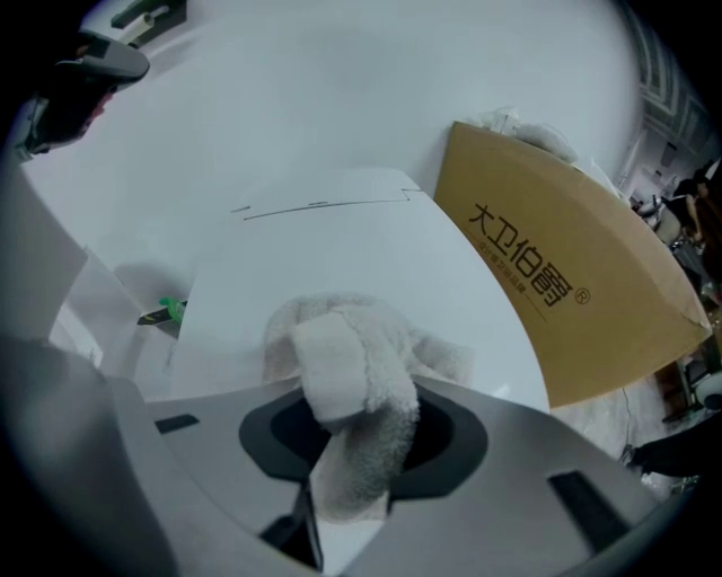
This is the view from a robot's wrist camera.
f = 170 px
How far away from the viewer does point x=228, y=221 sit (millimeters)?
250 mm
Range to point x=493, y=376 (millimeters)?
119 mm
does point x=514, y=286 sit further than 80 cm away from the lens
no
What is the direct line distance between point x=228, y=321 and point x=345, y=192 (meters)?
0.289 m
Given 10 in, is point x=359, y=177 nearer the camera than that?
no
